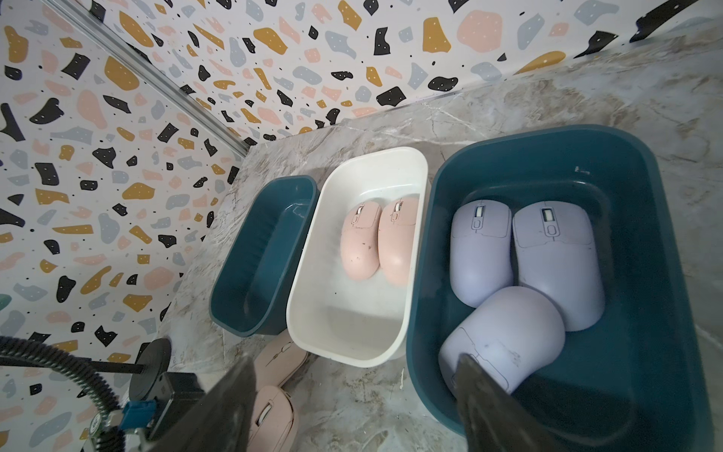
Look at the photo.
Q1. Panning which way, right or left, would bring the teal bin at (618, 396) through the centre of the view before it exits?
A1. right

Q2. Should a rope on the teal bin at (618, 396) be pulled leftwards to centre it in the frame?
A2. yes

